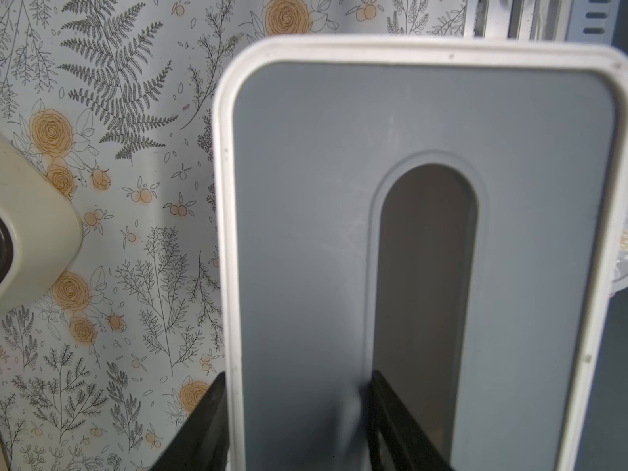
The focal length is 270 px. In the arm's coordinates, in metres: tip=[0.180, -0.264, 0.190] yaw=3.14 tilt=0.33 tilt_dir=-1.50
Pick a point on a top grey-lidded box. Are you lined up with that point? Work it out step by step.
Top grey-lidded box: at (335, 113)
Going straight down, the gripper lands at: (295, 382)
Gap right in the picture ≈ 0.011 m
Gap up in the picture ≈ 0.083 m
Picture right, in the arm's axes = (cos(yaw), sin(yaw)) = (cos(3.14), sin(3.14)) = (-1.000, 0.002)
Picture up, in the arm's axes = (-sin(yaw), cos(yaw)) = (-0.002, -1.000)
Move = gap right × picture right + gap up × picture up = 0.011 × (-1.000, 0.002) + 0.083 × (-0.002, -1.000) = (-0.011, -0.083) m
New position = tip + move = (0.180, -0.264) + (-0.011, -0.083) = (0.169, -0.347) m
Distance to move = √((-0.011)² + (-0.083)²) = 0.084 m
Lined up (within 0.02 m)? 0.084 ≥ 0.02, so no
